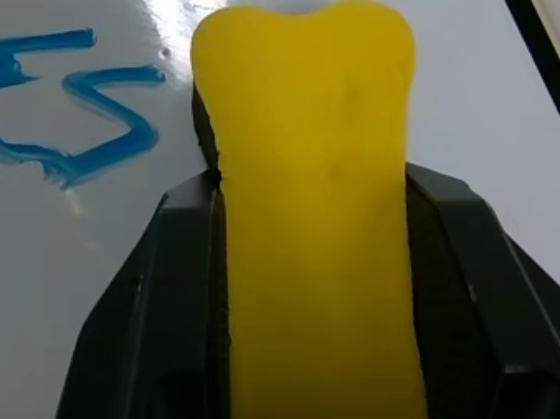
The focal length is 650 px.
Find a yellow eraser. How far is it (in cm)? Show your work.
Position in the image: (319, 233)
Edges: (227, 255), (407, 247)
Span in the image = sqrt((407 - 227)**2 + (255 - 247)**2) = 180 px
Real span ~ 2.4 cm
Depth = focal length * real span / span in the image = 650 * 2.4 / 180 = 8.7 cm
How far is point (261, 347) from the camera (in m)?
0.080
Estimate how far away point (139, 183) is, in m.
0.106
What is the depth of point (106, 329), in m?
0.067
